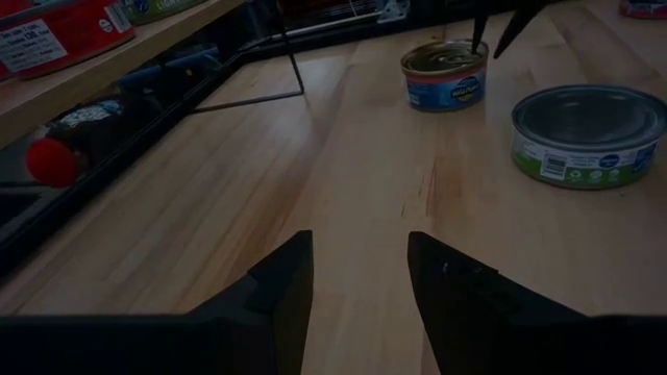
> Which border of the image, right or left, is nearer to the red-labelled tin at column 66, row 30?
left
> To centre the tuna tin at column 443, row 68 in the shot, which way should the camera pan, right or left?
right
> To centre the red-labelled tin at column 66, row 30, which direction would be productive to pan, left or right?
left
